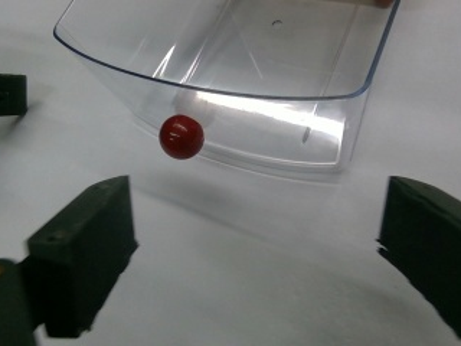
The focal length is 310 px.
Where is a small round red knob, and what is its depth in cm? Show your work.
Location: (182, 137)
Edge pixels: (181, 114), (181, 159)
Apparent span = 159 - 114 = 45 px
True span: about 1.7 cm
Distance = focal length * true span / apparent span = 310 * 1.7 / 45 = 11.7 cm
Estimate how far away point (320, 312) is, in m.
0.113
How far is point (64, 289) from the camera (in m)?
0.062
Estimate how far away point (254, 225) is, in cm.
13.4
